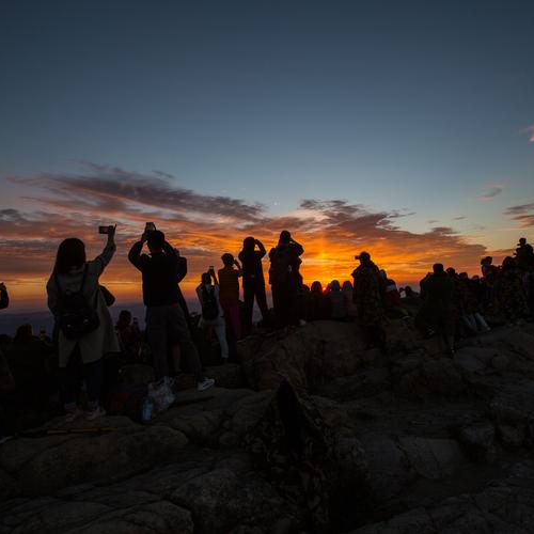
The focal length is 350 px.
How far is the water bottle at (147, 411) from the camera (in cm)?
533.2
